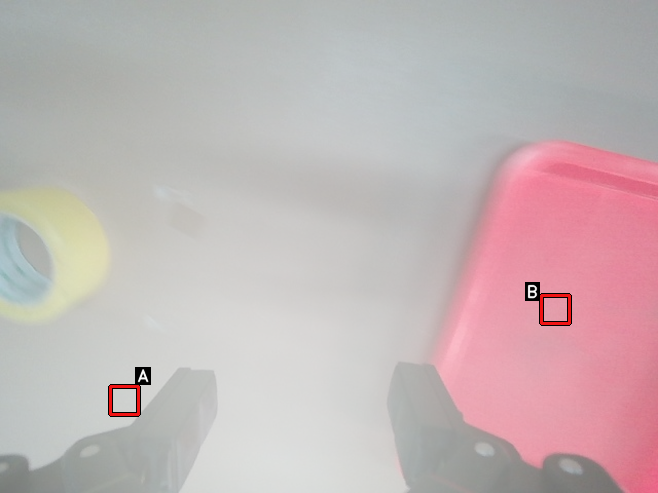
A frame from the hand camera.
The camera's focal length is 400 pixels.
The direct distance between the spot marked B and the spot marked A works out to 43.0 cm.
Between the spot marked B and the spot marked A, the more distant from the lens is the spot marked A.
